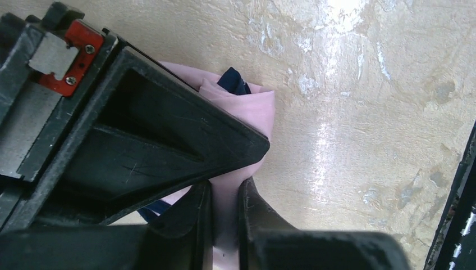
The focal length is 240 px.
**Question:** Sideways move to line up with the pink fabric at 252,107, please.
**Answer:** right by 1.3 cm

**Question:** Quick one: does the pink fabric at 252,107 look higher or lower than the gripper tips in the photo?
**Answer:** higher

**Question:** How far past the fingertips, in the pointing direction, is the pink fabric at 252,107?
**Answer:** 1.2 cm

